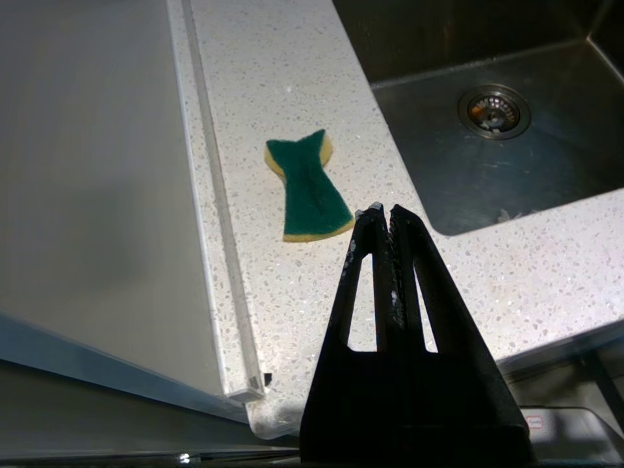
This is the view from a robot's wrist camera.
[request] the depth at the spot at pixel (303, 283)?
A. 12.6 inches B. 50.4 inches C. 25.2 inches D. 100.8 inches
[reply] A
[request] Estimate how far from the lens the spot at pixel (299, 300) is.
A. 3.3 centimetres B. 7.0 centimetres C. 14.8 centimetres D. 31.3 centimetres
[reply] D
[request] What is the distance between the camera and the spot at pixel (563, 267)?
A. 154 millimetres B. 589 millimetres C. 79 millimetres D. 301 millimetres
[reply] D
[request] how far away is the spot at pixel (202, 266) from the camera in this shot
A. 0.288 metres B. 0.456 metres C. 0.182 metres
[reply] A
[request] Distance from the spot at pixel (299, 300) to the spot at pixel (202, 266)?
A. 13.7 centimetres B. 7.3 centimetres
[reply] B
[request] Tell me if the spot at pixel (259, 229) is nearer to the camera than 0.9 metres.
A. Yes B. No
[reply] A
